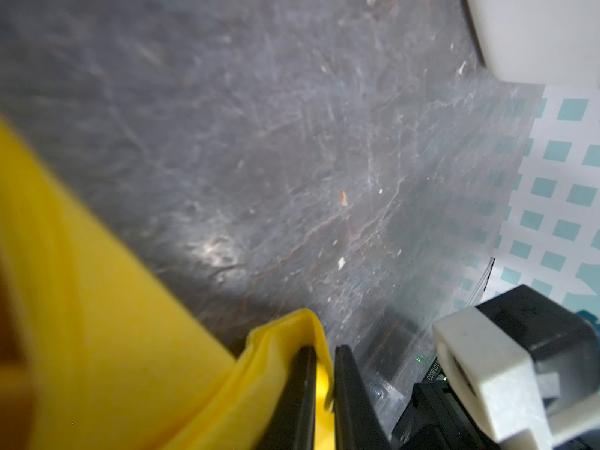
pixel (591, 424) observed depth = 3.2 inches
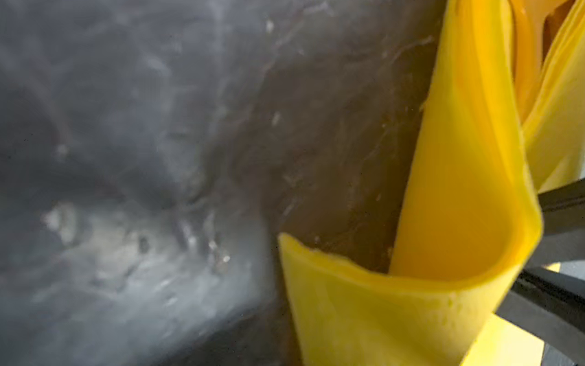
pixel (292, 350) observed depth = 3.8 inches
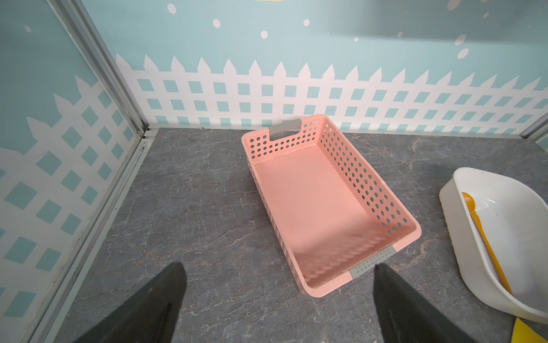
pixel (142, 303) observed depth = 2.8 inches
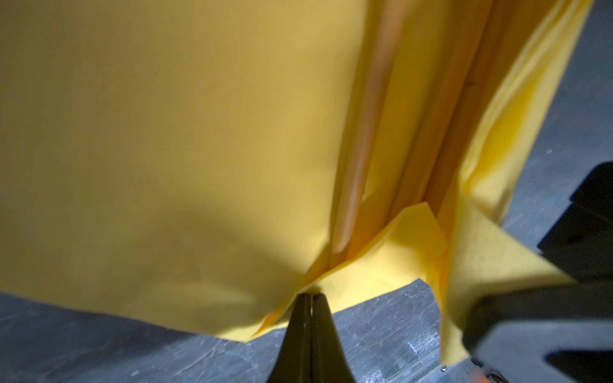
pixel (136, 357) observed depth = 3.0 inches
